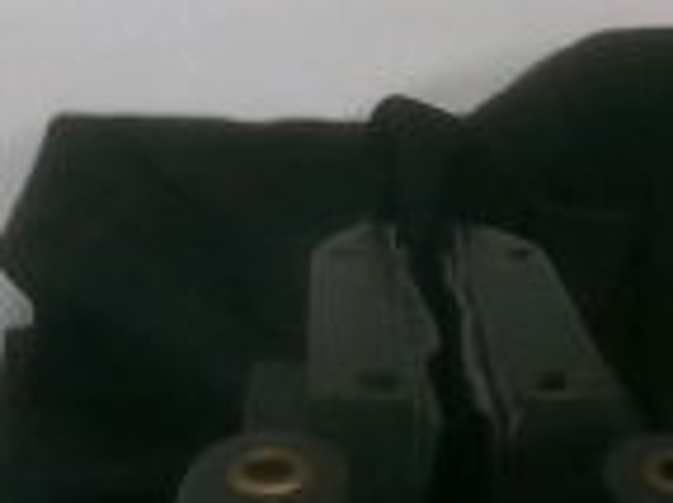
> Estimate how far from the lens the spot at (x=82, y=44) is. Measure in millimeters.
~203 millimeters.
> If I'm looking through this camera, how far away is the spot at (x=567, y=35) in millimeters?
~261 millimeters.
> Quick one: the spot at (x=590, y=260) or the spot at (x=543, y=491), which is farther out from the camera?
The spot at (x=590, y=260).
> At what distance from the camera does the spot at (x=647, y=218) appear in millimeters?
~194 millimeters.
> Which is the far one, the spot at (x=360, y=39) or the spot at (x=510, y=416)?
The spot at (x=360, y=39).
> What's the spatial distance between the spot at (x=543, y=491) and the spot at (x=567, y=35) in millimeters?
~203 millimeters.
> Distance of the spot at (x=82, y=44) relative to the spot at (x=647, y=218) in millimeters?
~116 millimeters.
